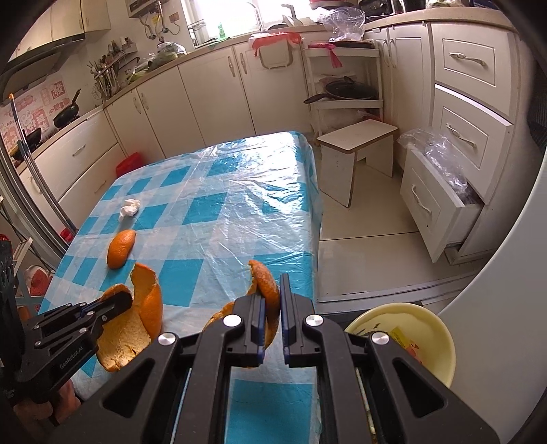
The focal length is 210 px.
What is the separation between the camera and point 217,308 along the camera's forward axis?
0.165 metres

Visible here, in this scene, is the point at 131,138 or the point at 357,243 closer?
the point at 357,243

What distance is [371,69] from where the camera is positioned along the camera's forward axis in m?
0.782

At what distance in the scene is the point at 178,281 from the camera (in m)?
0.195

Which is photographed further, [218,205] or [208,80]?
[208,80]

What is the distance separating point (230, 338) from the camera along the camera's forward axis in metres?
0.070

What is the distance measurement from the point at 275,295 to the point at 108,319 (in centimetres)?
14.9

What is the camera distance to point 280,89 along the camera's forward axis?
1027mm

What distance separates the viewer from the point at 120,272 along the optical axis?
8.76 inches

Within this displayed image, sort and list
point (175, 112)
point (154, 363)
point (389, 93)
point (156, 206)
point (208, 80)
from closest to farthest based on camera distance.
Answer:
point (154, 363) < point (156, 206) < point (389, 93) < point (208, 80) < point (175, 112)

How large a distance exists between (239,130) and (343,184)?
0.824 m

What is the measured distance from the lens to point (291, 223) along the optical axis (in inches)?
8.54

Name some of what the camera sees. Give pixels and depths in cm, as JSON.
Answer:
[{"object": "white stool", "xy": [356, 154], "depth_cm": 67.0}, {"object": "yellow bin", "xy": [410, 335], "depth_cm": 30.4}, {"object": "plastic bag", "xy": [449, 167], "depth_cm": 39.1}, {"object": "smaller orange peel", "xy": [265, 290], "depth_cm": 9.9}]

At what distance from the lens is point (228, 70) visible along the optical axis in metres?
0.951

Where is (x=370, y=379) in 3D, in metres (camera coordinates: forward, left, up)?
(0.054, -0.034, -0.053)

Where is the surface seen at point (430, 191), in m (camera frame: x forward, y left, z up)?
(0.466, -0.443, 0.106)

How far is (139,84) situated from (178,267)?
1.501 meters

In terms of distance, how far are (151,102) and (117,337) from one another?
4.994 feet
